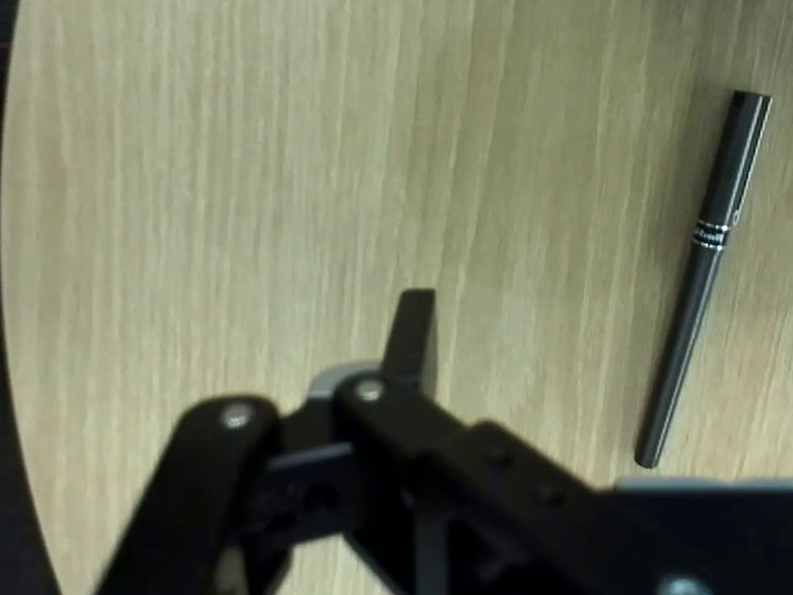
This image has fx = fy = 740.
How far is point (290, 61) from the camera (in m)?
0.23
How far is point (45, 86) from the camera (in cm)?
23.4
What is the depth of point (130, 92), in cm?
23.5
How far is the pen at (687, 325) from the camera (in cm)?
25.4
